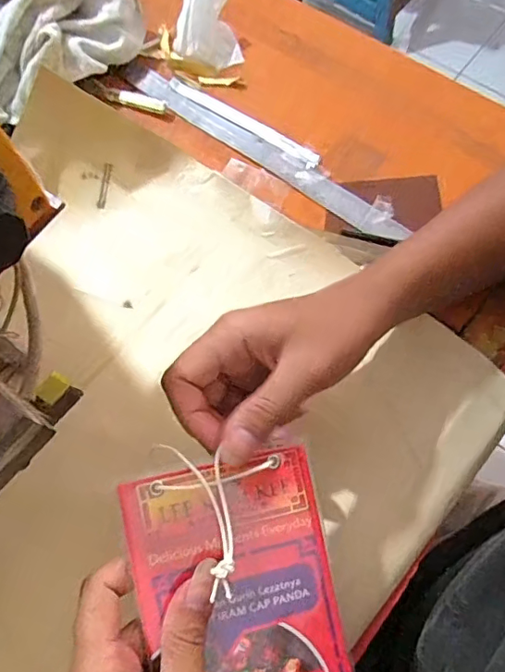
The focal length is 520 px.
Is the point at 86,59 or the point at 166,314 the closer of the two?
the point at 166,314

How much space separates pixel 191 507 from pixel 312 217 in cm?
28.0

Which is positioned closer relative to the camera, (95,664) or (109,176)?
(95,664)

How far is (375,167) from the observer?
0.481 meters

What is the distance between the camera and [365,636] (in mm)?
339

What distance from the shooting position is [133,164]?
0.468m

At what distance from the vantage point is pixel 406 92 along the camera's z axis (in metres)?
0.497

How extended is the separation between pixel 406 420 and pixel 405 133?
266 mm

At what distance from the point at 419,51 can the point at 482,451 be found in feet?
5.491

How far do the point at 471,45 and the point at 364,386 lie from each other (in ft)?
5.100

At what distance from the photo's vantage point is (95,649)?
24.2cm

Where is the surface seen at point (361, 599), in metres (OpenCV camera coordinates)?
(0.076, 0.184, 0.346)

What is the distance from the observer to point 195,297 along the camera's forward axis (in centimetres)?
44.2

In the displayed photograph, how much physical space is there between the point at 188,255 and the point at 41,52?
21.9 cm

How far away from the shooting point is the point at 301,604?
0.929ft

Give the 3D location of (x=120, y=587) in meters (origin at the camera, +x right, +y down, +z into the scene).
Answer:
(-0.068, 0.132, 0.266)

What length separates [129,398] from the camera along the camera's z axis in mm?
413

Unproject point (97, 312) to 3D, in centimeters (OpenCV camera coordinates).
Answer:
(-12.7, -1.7, 44.1)

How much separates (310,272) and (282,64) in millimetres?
243

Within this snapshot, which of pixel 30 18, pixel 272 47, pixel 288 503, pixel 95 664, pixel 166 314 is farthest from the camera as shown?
pixel 272 47

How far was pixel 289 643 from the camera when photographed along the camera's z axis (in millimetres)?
278

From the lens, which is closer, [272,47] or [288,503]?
[288,503]

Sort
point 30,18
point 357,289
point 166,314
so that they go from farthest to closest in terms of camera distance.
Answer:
1. point 30,18
2. point 166,314
3. point 357,289
